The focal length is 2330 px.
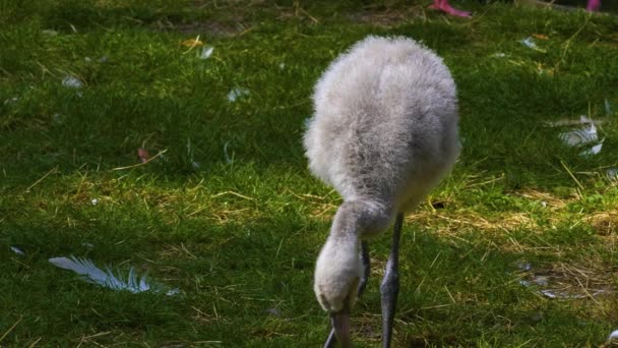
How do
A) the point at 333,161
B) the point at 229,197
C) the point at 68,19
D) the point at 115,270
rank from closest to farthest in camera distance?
the point at 333,161
the point at 115,270
the point at 229,197
the point at 68,19

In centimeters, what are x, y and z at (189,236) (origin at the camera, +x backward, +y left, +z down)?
(-1023, 52, 27)

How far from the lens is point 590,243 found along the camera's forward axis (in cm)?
1016

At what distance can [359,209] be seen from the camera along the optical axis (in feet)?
23.6

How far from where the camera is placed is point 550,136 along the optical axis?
1250 centimetres

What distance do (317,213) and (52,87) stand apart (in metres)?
2.93

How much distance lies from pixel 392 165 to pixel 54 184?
3914 millimetres

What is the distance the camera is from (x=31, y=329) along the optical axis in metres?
8.33

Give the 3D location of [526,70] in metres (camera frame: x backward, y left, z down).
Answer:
(-14.33, -1.33, -0.63)

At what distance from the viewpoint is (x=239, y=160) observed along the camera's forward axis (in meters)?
11.7

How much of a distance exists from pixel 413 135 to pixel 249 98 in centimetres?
574

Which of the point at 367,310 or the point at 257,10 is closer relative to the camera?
the point at 367,310

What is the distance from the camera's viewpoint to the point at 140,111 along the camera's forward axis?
12.7 metres

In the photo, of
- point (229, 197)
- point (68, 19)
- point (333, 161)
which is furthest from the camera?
point (68, 19)

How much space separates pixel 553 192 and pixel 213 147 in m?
1.77

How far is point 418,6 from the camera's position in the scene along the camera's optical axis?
57.2 feet

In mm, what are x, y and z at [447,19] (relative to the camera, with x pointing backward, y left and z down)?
(-16812, -1000, -1110)

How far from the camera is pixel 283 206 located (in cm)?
1087

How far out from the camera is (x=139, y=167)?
37.8 feet

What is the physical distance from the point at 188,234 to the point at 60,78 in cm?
374

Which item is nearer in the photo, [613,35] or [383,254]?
[383,254]

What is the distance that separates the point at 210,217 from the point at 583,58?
4.96 meters

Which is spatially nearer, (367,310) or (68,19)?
(367,310)
